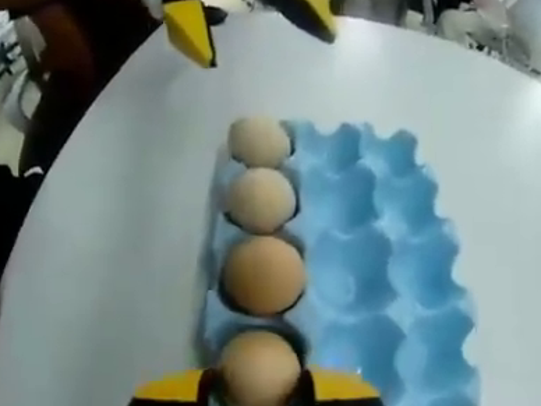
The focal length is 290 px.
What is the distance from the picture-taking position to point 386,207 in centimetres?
16.8

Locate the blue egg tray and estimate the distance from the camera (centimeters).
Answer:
[392, 267], 14.5 centimeters

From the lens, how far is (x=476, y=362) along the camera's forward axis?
13.5 centimetres

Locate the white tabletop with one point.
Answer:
(531, 211)

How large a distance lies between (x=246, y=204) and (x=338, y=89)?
20.9cm

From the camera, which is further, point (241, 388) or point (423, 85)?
point (423, 85)

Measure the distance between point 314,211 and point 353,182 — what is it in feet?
0.132

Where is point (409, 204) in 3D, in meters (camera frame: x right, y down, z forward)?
(0.093, -0.001, 0.181)

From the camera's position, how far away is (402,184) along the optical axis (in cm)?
18.9

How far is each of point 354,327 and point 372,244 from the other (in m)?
0.045

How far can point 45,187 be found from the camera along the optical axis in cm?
22.6

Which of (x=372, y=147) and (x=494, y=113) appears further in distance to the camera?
(x=494, y=113)

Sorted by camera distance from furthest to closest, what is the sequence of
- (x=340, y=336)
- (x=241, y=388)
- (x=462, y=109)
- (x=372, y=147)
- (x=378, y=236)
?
(x=462, y=109), (x=372, y=147), (x=378, y=236), (x=340, y=336), (x=241, y=388)

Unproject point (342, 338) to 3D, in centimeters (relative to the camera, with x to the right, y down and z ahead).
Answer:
(3.6, 6.5, 12.8)

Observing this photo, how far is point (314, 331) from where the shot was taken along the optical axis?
121 millimetres

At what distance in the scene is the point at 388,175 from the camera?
187mm

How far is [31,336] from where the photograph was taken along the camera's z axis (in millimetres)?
143

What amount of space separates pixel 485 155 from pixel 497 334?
0.611ft

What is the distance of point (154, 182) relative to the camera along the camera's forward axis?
22.1cm
